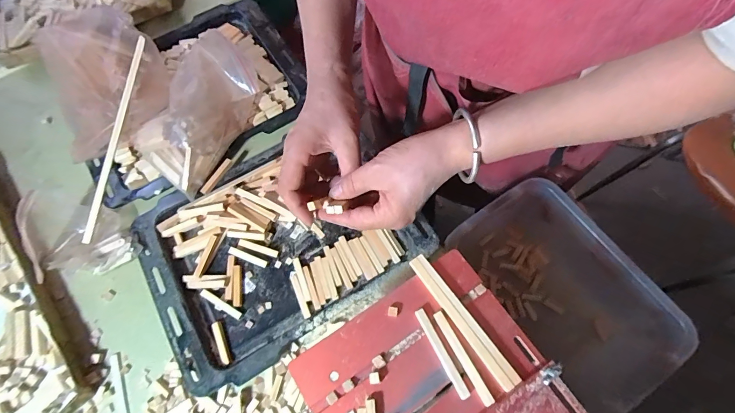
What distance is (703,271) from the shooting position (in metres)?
0.919

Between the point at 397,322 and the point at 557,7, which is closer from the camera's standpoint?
the point at 557,7

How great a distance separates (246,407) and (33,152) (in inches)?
20.69

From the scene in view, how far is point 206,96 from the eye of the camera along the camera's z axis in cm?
47.6

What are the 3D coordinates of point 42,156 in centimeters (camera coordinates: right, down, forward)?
(-51.7, -7.9, 56.6)

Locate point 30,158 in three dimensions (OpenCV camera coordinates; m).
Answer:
(-0.532, -0.075, 0.562)

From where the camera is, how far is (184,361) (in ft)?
1.407

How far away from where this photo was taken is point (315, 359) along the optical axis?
326 millimetres

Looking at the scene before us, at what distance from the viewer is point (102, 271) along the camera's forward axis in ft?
1.529

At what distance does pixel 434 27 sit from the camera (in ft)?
0.796

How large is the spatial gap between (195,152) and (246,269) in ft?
0.561

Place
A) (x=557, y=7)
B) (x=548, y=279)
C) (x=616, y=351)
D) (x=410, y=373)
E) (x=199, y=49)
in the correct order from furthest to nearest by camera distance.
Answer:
(x=548, y=279), (x=616, y=351), (x=199, y=49), (x=410, y=373), (x=557, y=7)

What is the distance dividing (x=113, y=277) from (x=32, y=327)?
0.101 meters

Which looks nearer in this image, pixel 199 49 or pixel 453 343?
pixel 453 343

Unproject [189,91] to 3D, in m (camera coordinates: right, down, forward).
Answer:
(-0.232, -0.150, 0.463)

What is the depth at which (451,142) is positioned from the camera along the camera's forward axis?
0.309 m

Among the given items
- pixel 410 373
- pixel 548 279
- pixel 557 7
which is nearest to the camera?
pixel 557 7

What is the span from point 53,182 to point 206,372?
1.283 ft

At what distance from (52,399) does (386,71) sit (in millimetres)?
568

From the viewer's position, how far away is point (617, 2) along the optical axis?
0.174 m

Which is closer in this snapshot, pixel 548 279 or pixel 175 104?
pixel 175 104

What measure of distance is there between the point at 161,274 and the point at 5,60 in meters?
0.472

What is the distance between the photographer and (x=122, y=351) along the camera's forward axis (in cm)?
45.4
